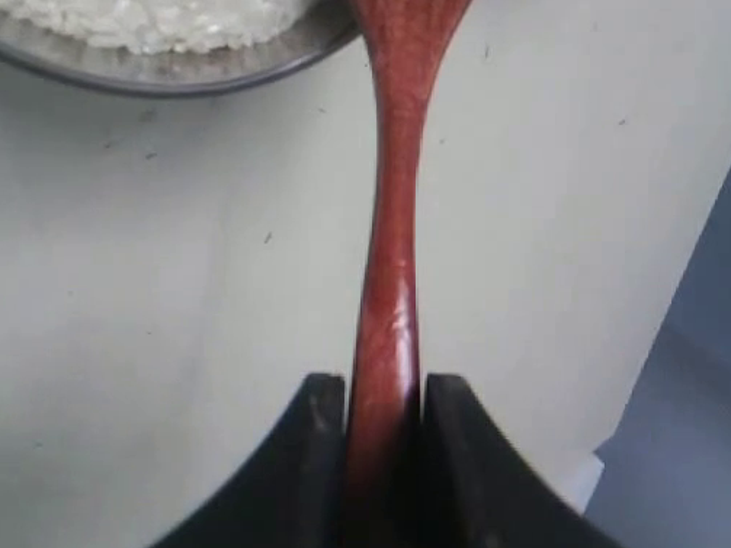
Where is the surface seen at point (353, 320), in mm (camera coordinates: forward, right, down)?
(344, -5, 22)

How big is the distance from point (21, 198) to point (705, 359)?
3.283ft

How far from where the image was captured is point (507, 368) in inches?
19.55

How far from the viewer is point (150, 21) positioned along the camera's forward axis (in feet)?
0.457

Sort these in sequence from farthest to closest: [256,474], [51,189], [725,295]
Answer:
1. [725,295]
2. [51,189]
3. [256,474]

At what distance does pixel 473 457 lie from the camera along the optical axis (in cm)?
9.0

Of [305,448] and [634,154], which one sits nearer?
[305,448]

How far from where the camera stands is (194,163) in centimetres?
23.5

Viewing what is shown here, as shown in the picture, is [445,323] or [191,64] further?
[445,323]

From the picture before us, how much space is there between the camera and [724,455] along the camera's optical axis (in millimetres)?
946

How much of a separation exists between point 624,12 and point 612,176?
11.7cm

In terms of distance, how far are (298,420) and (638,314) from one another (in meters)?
0.566

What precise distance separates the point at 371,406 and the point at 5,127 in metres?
0.142

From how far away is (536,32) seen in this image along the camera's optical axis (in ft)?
1.013

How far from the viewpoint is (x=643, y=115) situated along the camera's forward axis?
415mm

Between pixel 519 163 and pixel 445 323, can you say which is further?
pixel 445 323

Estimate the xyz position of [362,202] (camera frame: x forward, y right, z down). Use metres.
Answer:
(0.299, -0.001, -0.030)

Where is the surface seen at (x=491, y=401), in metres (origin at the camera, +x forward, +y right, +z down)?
(0.510, 0.090, 0.090)

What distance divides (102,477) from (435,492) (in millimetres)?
232

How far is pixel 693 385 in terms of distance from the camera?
99.8 centimetres

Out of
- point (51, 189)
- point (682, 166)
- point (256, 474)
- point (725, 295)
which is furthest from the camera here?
point (725, 295)

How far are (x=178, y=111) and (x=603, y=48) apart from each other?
22.6cm

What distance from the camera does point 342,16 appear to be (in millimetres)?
161
